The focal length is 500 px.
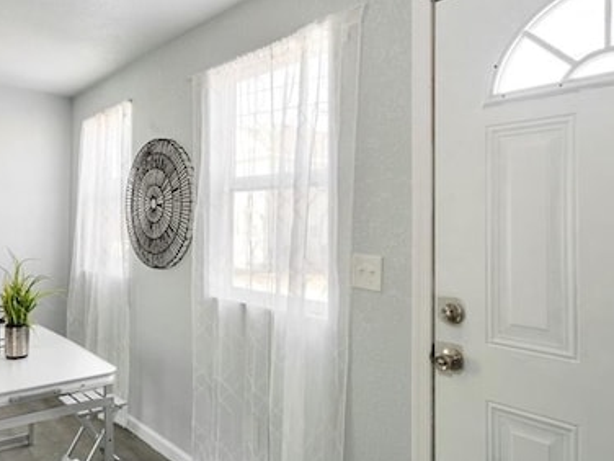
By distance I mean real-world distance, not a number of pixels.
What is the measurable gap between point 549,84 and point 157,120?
86.1 inches

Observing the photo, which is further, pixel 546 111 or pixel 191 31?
pixel 191 31

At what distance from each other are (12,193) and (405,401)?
3.50 m

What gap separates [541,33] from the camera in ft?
4.92

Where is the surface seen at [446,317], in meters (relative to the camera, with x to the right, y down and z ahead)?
(0.43, 0.28, 1.66)

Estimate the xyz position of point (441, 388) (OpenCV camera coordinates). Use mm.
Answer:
(419, 505, 1683)

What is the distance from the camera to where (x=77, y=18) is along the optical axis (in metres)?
2.49

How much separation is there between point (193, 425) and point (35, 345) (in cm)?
93

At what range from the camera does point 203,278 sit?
99.8 inches

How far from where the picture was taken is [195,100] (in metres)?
2.63

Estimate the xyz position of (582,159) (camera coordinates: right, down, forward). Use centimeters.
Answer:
(70, -19, 141)

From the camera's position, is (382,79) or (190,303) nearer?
(382,79)

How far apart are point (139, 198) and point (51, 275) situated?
5.17 feet

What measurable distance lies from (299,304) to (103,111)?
236cm

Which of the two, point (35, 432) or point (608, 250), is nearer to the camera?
point (608, 250)

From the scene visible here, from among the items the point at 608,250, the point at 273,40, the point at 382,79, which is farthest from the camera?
the point at 273,40

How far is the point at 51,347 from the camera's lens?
2435 mm

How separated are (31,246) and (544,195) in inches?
150

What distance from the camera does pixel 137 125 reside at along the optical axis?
3.15m

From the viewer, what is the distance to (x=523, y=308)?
1524 mm

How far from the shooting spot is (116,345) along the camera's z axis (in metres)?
3.24

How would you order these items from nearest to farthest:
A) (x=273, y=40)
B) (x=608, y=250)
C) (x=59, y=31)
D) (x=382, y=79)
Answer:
(x=608, y=250) < (x=382, y=79) < (x=273, y=40) < (x=59, y=31)

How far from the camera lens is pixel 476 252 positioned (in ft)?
5.27
